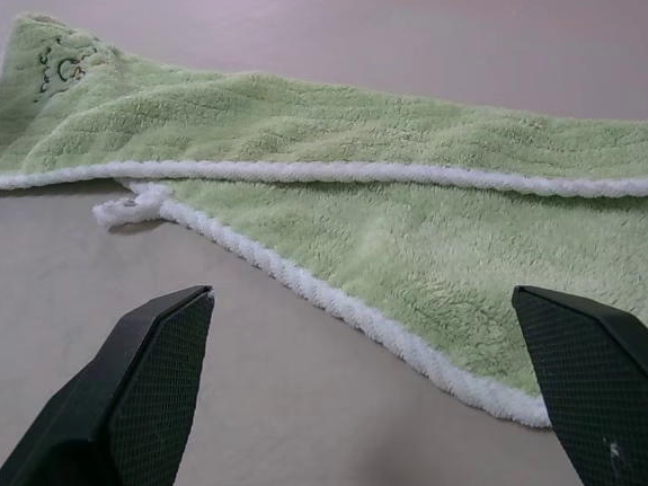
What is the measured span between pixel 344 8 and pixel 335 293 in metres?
0.304

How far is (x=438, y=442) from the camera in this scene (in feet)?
0.431

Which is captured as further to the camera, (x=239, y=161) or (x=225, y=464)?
(x=239, y=161)

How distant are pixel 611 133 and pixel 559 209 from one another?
0.174 ft

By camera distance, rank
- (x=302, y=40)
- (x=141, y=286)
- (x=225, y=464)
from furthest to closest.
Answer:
(x=302, y=40)
(x=141, y=286)
(x=225, y=464)

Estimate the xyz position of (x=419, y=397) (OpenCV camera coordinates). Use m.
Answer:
(0.030, 0.049, 0.141)

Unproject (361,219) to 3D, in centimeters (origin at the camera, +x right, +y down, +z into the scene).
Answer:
(1.6, -1.0, 19.0)

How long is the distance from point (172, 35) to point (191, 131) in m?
0.177

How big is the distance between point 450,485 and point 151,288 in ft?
0.432

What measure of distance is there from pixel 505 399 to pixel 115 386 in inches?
4.52

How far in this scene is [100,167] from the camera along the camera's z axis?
0.745ft

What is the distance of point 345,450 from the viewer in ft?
0.437

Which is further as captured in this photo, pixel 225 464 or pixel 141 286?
pixel 141 286

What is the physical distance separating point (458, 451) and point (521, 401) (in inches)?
0.95

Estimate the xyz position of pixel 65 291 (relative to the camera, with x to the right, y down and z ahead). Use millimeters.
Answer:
(-109, 21, 185)

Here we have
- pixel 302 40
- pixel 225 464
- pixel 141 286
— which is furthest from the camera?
pixel 302 40

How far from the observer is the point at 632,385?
64 mm

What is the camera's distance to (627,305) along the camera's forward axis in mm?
149

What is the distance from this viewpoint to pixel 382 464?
0.130m

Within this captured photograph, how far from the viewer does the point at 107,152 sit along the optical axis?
0.770ft

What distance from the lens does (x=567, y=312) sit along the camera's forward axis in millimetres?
81

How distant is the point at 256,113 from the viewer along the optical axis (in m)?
0.253
